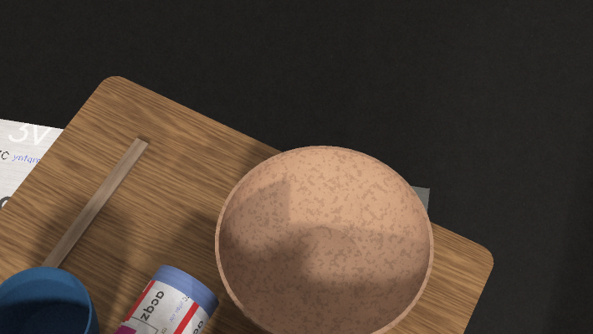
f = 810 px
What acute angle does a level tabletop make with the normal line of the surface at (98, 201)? 89 deg
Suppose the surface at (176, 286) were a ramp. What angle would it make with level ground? 1 deg
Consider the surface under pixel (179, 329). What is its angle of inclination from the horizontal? 42 deg
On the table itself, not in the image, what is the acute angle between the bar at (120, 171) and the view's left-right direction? 62 deg
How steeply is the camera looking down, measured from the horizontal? 60 deg
